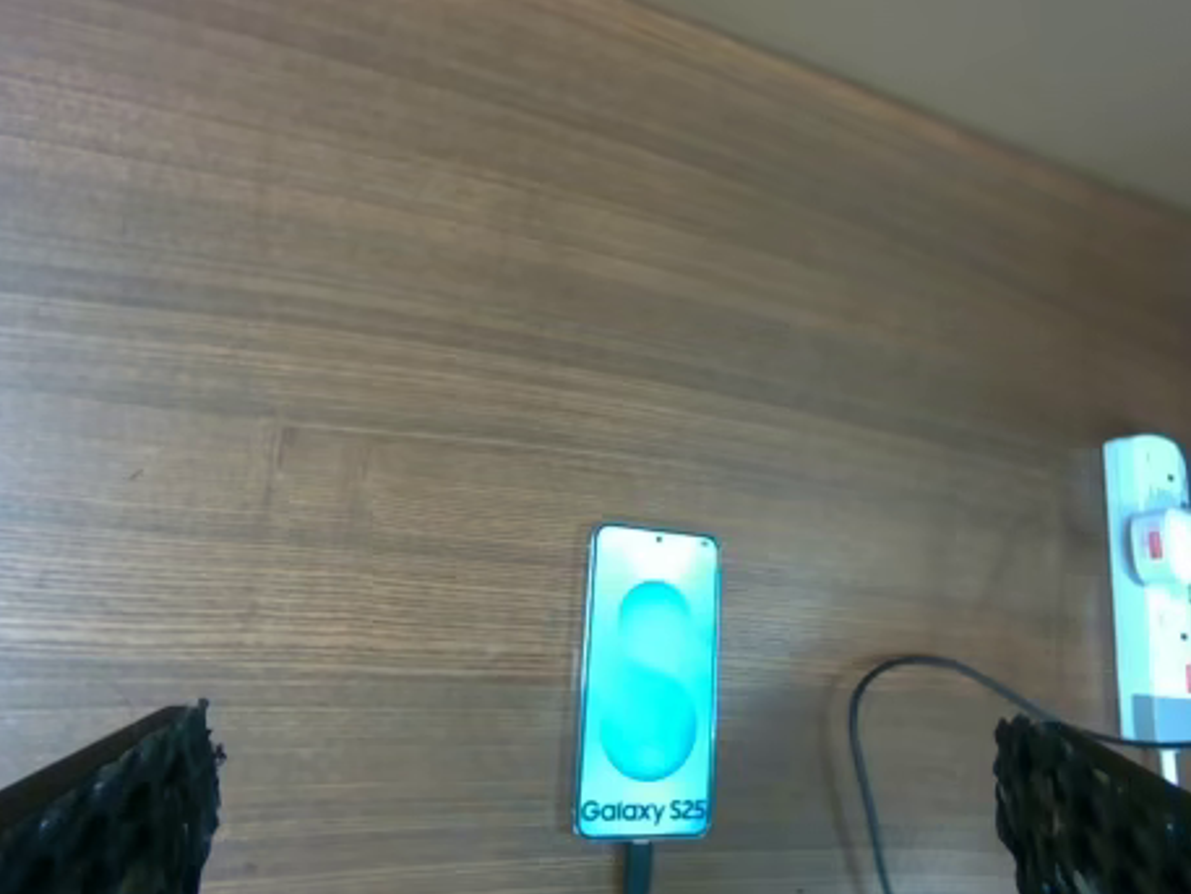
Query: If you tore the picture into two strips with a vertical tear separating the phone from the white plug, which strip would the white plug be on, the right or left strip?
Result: Right
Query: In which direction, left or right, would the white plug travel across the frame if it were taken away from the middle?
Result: Right
